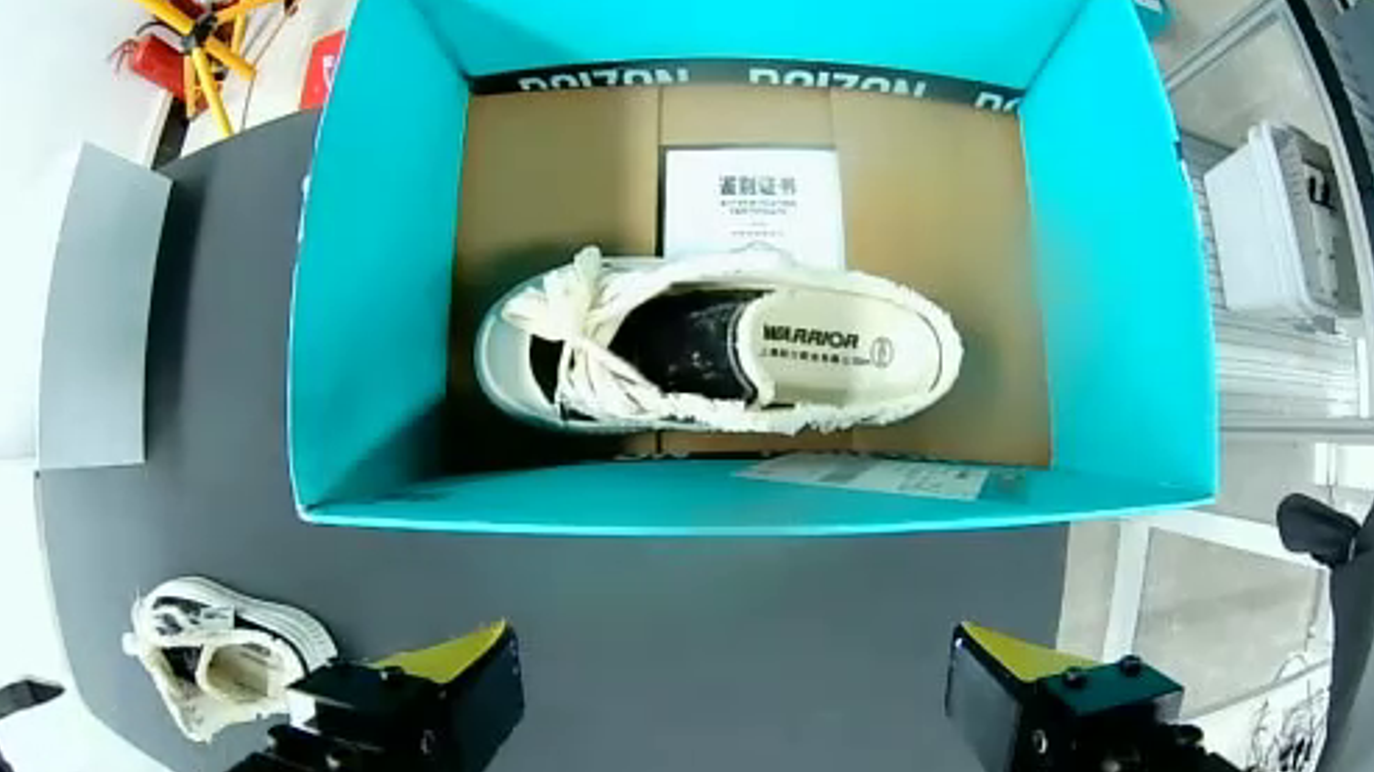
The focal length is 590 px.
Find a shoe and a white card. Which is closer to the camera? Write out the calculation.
Shoe: pixel (731, 341), depth ≈ 25.2 cm
White card: pixel (731, 199), depth ≈ 34.7 cm
Comparison: 25.2 < 34.7
Closer: shoe
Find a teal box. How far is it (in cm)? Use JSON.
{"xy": [1049, 48], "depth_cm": 26.8}
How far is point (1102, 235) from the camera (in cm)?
27.0
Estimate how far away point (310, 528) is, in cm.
34.8
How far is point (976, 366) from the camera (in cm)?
34.4
